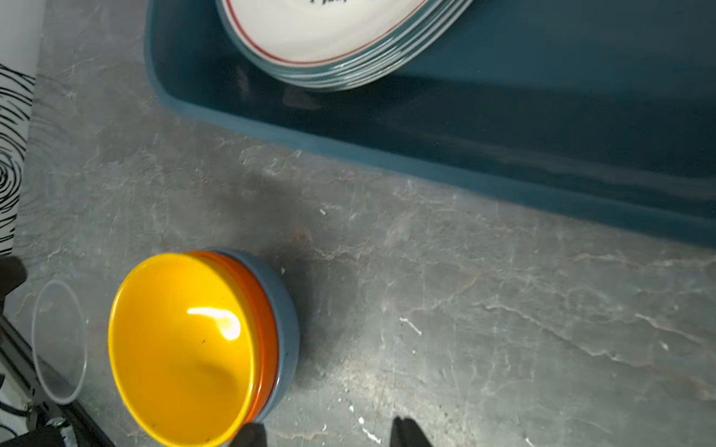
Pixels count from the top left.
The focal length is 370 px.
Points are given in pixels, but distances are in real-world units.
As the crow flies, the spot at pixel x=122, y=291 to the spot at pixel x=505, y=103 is 25.0 cm.
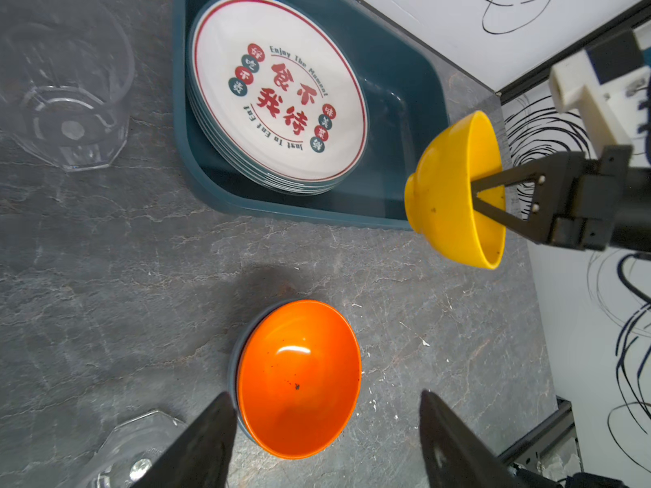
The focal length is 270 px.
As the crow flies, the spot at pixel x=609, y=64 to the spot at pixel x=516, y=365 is 49.5 cm.
